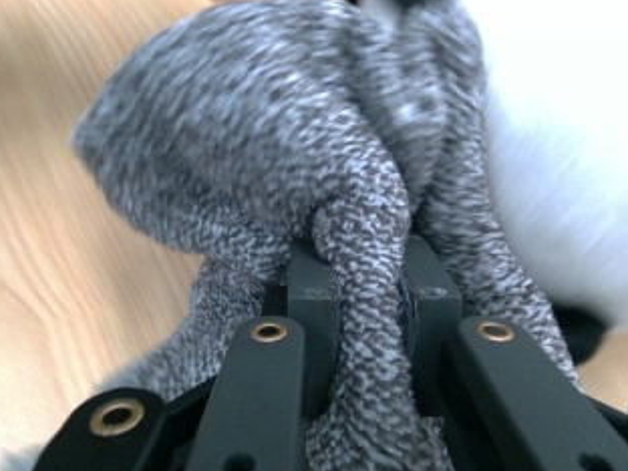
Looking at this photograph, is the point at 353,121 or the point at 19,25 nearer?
the point at 353,121

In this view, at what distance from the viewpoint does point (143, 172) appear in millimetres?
85

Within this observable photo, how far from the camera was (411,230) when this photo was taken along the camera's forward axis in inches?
3.71

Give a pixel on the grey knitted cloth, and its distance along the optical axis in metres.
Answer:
(296, 168), 0.080 metres

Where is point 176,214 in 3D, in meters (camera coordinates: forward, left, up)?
(0.089, 0.028, 0.004)

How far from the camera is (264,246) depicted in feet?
0.29

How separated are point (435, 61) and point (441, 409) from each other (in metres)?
0.07

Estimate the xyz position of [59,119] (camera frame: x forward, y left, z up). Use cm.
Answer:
(19.4, 11.2, 5.1)

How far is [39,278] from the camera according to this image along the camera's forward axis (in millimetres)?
152

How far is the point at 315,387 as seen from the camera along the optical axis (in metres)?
0.07

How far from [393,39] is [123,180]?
0.06m

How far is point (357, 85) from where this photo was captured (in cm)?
8.0

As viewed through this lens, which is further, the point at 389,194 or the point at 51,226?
the point at 51,226

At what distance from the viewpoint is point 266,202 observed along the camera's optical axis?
0.280 ft

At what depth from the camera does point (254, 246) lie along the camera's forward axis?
0.09m

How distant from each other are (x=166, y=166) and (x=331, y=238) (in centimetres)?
3.5

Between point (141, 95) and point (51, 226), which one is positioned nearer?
point (141, 95)
